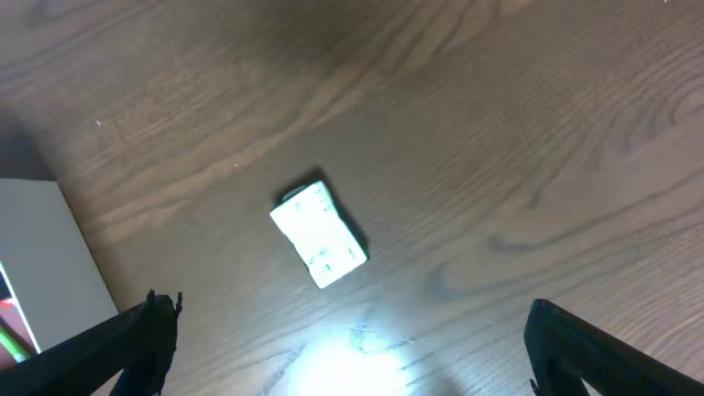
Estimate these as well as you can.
Seen from the camera, the spot at <548, 308> lies at a depth of 9 centimeters.
In this image, the depth of the spot at <197, 246> is roughly 36 centimeters.
The camera sees the spot at <582, 138> at a depth of 35 centimeters.
Measured in 3D, the distance from the spot at <154, 257> to the spot at <57, 296> is 8 centimeters.
The spot at <275, 256> appears at a camera distance of 36 centimeters.
The distance between the camera and the spot at <154, 257> comes out to 36 centimeters.
